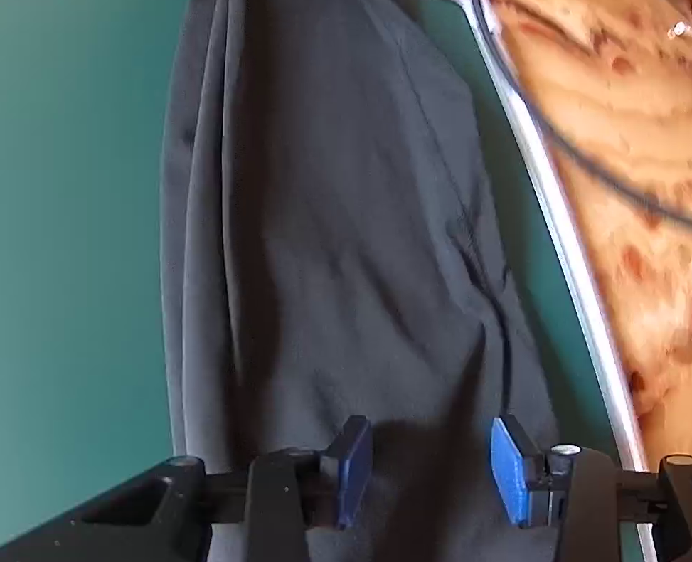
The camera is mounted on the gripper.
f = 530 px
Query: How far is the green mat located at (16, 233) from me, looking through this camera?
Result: The green mat located at (16, 233) sits about 15.6 centimeters away.
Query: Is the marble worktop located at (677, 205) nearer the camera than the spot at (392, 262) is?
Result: No.
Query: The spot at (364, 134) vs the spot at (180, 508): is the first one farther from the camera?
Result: Yes.
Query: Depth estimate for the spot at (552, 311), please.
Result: I'd estimate 25.2 centimeters.
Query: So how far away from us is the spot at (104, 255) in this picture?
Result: 17.0 centimeters or so.
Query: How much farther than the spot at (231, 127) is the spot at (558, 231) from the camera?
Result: By about 9.4 centimeters.
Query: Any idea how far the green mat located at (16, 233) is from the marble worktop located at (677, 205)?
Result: It's about 45.1 centimeters.
